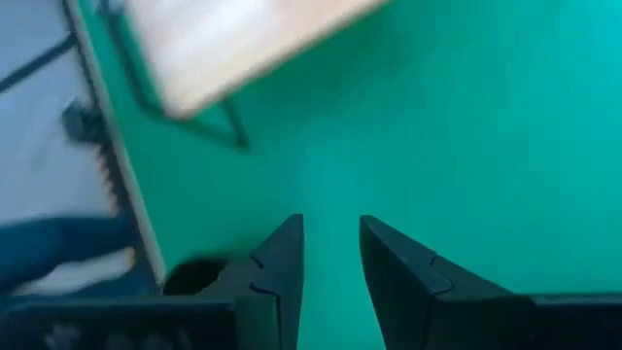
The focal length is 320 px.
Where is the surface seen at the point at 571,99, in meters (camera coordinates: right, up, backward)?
(0.274, 0.079, -0.327)

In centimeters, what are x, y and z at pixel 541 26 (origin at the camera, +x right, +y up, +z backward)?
(25.2, 16.1, -34.0)

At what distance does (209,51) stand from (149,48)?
0.186 ft

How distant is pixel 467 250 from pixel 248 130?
0.948 feet

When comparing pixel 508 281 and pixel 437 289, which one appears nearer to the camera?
pixel 437 289

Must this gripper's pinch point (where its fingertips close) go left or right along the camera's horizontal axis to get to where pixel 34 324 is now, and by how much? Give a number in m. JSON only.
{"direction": "left", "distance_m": 0.041}

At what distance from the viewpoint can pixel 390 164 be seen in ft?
1.181

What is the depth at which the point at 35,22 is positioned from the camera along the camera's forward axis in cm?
48.3

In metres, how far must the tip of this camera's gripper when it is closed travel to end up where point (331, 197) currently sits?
0.262

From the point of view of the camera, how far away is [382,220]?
0.357 m

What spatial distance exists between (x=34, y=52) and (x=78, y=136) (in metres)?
0.203

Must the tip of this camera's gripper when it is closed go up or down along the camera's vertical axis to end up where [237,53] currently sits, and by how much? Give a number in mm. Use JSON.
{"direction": "up", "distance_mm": 114}

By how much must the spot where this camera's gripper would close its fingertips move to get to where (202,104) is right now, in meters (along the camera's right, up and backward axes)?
(-0.096, 0.075, -0.143)

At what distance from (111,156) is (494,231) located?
487 millimetres

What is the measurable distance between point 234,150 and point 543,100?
354mm

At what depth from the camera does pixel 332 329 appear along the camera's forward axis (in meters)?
0.358

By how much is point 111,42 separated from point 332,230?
1.357 feet

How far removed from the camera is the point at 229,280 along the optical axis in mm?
63

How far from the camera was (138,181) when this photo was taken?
42.8 cm

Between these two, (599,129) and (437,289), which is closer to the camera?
(437,289)

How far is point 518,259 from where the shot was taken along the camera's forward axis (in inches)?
12.79

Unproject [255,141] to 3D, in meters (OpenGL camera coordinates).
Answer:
(-0.069, 0.042, -0.397)

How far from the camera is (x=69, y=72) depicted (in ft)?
1.531

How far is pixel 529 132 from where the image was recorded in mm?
333

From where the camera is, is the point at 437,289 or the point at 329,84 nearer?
the point at 437,289
